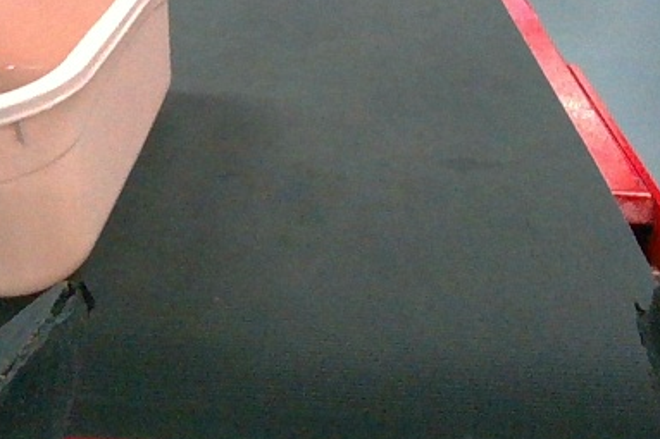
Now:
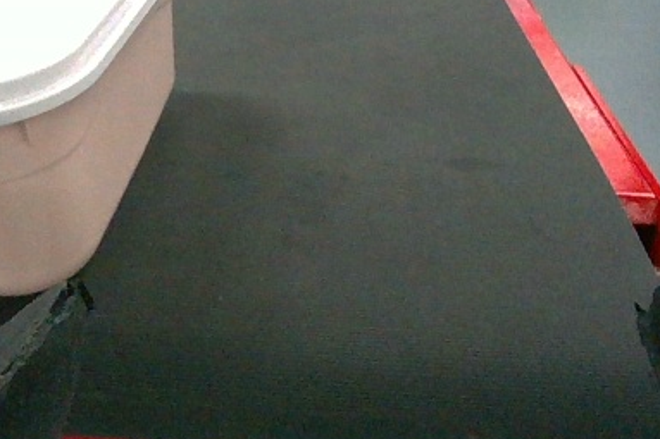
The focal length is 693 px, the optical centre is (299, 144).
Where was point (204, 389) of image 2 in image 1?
[200, 390]
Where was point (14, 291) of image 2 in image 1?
[12, 292]
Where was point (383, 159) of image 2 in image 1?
[379, 159]
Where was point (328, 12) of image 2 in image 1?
[325, 13]
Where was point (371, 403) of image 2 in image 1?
[367, 404]
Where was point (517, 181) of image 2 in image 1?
[514, 181]
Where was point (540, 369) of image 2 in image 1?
[536, 369]
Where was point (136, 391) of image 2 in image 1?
[132, 392]
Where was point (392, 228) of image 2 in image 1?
[388, 228]
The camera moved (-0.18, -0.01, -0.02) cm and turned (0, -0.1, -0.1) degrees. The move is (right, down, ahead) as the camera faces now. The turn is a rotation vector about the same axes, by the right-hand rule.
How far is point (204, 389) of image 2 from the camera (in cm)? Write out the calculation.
In image 1: (200, 390)
Lens distortion: small
With the camera's turn undone = (200, 390) rotated by (0, 0.1, 0.1) degrees = (201, 390)
Shift in x = 201 − 204 = -3 px, too small to triangulate
Depth ≈ 38.1 cm
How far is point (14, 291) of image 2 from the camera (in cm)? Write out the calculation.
In image 1: (12, 292)
Lens distortion: small
With the camera's turn undone = (12, 292) rotated by (0, 0.1, 0.1) degrees = (13, 291)
Shift in x = 13 − 14 = -1 px, too small to triangulate
Depth ≈ 39.4 cm
